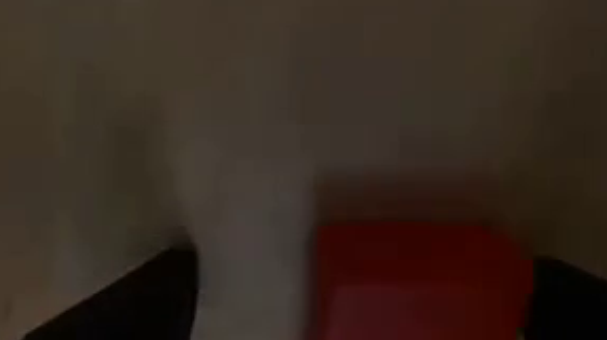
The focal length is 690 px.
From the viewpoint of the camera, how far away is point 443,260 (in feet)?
0.310

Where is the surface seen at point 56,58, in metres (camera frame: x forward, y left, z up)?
(0.086, 0.031, 0.014)

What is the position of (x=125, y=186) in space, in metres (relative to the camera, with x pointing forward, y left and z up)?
(0.096, 0.025, -0.002)

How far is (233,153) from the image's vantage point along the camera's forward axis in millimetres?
94

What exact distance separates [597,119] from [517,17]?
21 mm

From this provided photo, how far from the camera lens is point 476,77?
0.092m

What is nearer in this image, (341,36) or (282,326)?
(341,36)

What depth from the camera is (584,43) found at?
9.0cm

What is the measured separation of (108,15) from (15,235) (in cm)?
3.7

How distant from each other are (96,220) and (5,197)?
0.50 inches

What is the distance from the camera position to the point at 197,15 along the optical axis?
0.278ft

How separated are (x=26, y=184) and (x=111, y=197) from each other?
0.012 metres

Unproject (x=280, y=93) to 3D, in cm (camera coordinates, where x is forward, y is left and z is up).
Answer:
(9.1, 0.3, 1.0)

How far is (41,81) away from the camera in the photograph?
8.7 centimetres

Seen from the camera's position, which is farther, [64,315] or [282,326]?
[282,326]

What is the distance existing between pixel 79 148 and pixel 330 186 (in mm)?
35

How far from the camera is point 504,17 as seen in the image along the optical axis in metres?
0.088

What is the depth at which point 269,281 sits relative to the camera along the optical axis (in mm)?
106

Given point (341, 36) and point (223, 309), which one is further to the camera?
point (223, 309)

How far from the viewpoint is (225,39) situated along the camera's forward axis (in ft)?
0.284
